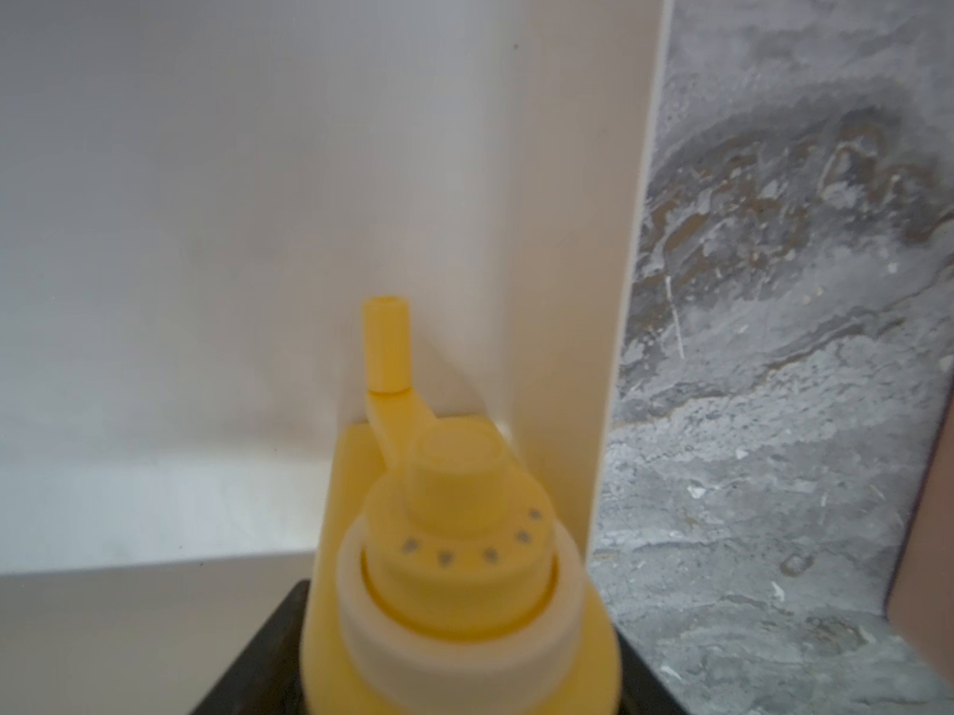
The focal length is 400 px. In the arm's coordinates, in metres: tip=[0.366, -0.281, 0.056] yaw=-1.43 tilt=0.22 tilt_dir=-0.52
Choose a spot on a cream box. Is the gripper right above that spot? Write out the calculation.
Cream box: pixel (182, 248)
Going straight down, the gripper lands at: (421, 499)
Gap right in the picture: about -0.058 m
Gap up in the picture: about 0.073 m
Picture right, in the arm's axes = (cos(yaw), sin(yaw)) = (cos(-1.43), sin(-1.43)) = (0.140, -0.990)
Picture up, in the arm's axes = (-sin(yaw), cos(yaw)) = (0.990, 0.140)
Move = gap right * picture right + gap up * picture up = -0.058 * (0.140, -0.990) + 0.073 * (0.990, 0.140) = (0.064, 0.068) m
Target = tip + move = (0.366, -0.281) + (0.064, 0.068) = (0.430, -0.213) m
Length of the move = sqrt(0.064^2 + 0.068^2) = 0.093 m
Lined up (within 0.02 m)? 0.093 >= 0.02, so no
